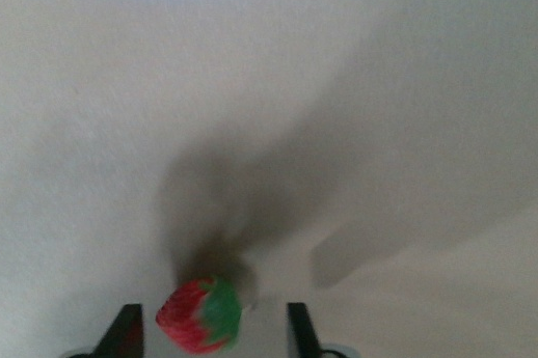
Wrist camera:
Planning a pinch grasp on the small red green-topped strawberry: how wide is it?
[A] 0.4 centimeters
[B] 1.5 centimeters
[C] 0.8 centimeters
[D] 3.0 centimeters
D
What distance separates the small red green-topped strawberry from the camera?
[A] 23.2 centimeters
[B] 14.9 centimeters
[C] 6.1 centimeters
[D] 9.6 centimeters
B
